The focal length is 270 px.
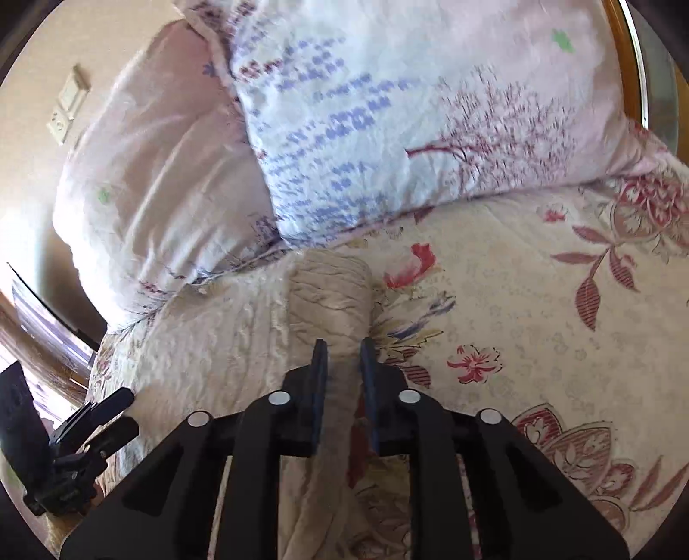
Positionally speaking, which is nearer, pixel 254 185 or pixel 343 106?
pixel 343 106

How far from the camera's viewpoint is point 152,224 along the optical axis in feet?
0.778

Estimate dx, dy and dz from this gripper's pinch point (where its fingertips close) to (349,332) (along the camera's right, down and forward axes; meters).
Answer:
(0.002, -0.010, 0.005)

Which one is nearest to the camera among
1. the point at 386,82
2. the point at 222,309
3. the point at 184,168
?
the point at 386,82

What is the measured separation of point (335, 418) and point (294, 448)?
38 millimetres

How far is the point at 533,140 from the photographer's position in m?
0.127

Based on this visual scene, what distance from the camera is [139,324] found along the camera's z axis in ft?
1.184

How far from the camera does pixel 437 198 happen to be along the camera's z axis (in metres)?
0.188

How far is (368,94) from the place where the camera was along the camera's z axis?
0.149m

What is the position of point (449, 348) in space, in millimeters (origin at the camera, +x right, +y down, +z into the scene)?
(58, 37, 135)

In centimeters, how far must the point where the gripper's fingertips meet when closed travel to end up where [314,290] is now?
4.3

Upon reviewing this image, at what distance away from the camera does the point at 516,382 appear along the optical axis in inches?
4.10

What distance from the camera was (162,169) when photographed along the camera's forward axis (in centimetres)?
21.1

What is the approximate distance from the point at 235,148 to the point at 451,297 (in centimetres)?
23.3

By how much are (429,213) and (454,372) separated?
0.448 feet

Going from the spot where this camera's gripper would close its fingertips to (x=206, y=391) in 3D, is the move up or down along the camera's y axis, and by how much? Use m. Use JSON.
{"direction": "down", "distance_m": 0.029}

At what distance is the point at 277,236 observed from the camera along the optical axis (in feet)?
0.908

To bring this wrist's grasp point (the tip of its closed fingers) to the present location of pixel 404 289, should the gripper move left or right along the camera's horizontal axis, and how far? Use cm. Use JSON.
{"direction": "right", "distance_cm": 4.0}

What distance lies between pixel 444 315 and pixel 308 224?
0.139 meters

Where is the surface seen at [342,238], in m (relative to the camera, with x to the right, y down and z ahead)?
(-0.002, -0.036, 0.229)

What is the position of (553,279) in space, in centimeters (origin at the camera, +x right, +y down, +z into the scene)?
(12.7, 0.0, 12.4)

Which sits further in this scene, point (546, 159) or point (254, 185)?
point (254, 185)

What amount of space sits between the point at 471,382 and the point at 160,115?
1.104 feet

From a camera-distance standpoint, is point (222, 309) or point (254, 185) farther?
point (254, 185)

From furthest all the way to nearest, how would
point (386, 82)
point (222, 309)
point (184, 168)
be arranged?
1. point (184, 168)
2. point (222, 309)
3. point (386, 82)

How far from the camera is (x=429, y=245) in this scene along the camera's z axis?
0.189 m

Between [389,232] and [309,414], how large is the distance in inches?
6.73
